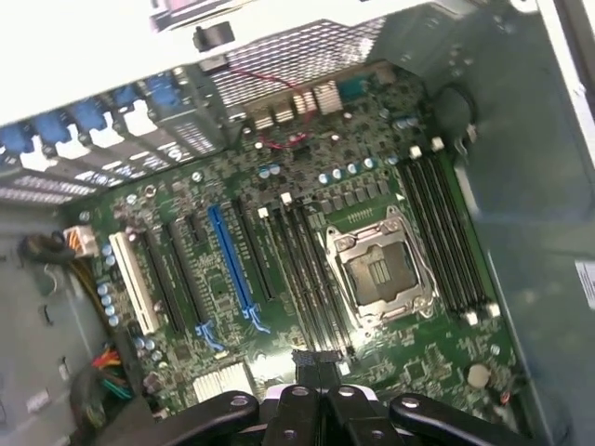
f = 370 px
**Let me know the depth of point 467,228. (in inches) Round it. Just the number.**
13

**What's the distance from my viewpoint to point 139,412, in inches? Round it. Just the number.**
11

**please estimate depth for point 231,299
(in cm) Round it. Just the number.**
32

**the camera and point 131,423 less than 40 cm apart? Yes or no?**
yes

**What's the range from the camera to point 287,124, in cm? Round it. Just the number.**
32

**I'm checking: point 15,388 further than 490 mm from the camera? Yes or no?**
no

